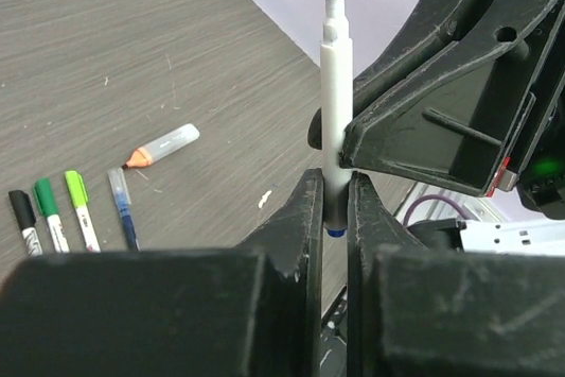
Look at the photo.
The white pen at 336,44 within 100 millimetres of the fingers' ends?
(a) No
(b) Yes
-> b
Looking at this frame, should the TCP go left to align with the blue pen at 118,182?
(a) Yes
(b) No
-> a
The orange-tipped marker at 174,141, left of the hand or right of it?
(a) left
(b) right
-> a
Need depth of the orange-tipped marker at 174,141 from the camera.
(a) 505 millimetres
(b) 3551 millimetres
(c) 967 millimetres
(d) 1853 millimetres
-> a
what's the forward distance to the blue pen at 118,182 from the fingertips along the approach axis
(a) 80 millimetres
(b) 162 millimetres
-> b
